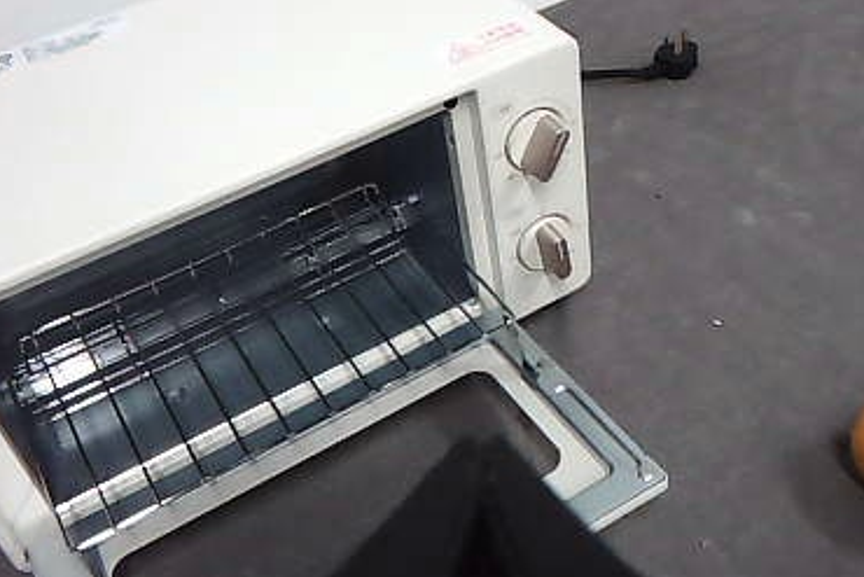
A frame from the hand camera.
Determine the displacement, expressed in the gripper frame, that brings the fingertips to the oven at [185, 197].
left 13.4cm, down 7.0cm, forward 35.0cm
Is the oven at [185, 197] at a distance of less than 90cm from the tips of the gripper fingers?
yes
